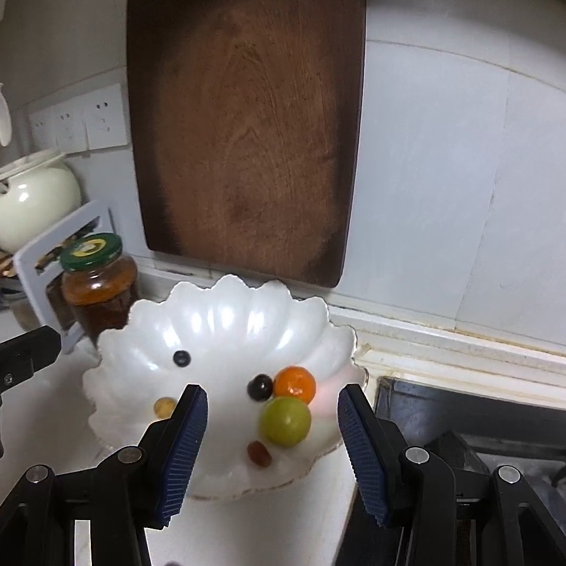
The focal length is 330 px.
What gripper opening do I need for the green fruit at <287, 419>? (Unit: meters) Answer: 0.046
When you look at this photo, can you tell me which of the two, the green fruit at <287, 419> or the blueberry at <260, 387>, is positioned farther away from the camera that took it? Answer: blueberry
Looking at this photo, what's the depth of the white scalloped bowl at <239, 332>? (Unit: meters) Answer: 0.415
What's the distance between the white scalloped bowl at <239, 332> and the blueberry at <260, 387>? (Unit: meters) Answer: 0.101
